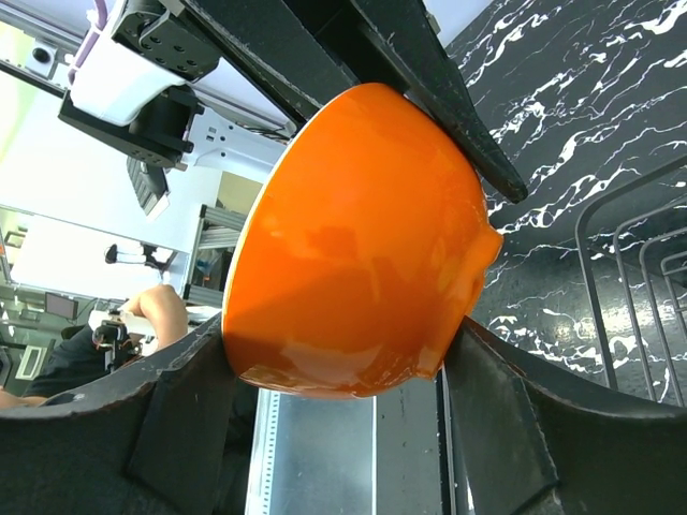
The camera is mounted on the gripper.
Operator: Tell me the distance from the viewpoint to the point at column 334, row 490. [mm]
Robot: Looks like 641 mm.
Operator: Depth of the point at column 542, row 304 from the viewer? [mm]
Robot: Around 429 mm.
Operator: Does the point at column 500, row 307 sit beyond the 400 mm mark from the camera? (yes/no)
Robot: Yes.
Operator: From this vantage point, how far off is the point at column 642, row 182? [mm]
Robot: I'd estimate 369 mm.
